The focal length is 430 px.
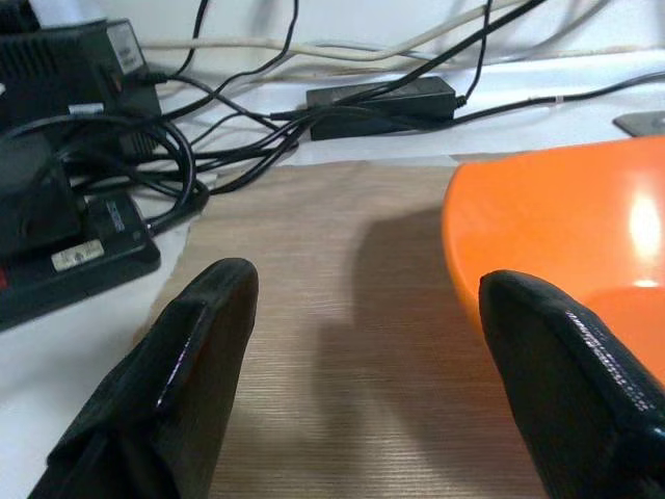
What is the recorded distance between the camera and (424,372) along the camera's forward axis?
0.559ft

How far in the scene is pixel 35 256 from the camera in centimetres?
21.9

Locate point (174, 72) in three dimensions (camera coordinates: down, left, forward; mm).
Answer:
(-171, 158, 398)

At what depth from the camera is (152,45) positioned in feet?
1.282

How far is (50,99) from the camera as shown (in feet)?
1.053

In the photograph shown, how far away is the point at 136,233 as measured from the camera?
9.32 inches

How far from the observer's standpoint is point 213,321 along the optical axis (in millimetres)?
74

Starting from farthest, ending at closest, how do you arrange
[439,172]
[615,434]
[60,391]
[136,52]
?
[136,52], [439,172], [60,391], [615,434]

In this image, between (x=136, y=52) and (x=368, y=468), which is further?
(x=136, y=52)

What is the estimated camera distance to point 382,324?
193mm

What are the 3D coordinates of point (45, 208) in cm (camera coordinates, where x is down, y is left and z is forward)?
(-1.9, 13.5, 19.0)

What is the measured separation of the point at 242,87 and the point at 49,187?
25.8 centimetres

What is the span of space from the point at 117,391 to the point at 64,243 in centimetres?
20.4

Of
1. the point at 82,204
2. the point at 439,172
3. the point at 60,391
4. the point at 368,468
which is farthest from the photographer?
the point at 439,172

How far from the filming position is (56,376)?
18.8 centimetres

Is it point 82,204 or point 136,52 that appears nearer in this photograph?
point 82,204

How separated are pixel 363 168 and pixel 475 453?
0.228 metres

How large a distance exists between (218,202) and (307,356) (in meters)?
0.157

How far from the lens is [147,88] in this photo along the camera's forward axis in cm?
37.8

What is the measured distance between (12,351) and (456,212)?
0.719ft

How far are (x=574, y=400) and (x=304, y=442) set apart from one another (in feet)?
0.356

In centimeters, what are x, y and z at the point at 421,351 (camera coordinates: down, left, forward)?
(4.3, -3.5, 17.9)

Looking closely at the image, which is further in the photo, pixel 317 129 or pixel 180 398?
pixel 317 129
